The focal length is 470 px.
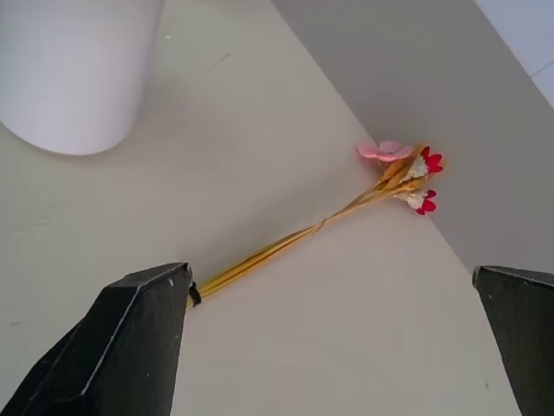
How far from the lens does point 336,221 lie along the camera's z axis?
361 millimetres

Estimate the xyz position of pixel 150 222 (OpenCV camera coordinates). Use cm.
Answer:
(-7.5, 0.9, 28.0)

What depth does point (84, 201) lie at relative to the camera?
26.6 centimetres

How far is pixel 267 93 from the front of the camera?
386 mm

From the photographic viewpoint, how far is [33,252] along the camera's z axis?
0.240 meters

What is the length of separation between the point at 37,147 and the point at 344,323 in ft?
0.722

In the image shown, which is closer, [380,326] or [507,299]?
[507,299]

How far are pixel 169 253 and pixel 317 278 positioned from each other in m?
0.106

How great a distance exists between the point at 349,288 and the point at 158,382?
0.875ft

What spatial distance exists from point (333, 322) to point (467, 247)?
188 mm

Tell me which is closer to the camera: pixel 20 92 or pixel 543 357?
pixel 543 357

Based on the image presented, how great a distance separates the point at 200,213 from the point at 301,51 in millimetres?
214

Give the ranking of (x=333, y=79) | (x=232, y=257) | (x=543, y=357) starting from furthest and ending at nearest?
(x=333, y=79) → (x=232, y=257) → (x=543, y=357)

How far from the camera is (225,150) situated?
0.335 metres

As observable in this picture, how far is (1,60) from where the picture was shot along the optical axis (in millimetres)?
235

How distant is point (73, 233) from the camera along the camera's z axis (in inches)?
10.03

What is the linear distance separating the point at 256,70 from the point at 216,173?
0.385 feet

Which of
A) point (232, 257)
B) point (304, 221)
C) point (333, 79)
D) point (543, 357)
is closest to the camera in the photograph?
point (543, 357)

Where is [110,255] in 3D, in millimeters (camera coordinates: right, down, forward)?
(-91, 27, 259)

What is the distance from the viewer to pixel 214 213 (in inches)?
12.06

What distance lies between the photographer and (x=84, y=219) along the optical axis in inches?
10.29

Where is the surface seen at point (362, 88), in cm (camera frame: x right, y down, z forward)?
(8.3, -11.7, 45.9)

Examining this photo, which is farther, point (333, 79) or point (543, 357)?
point (333, 79)
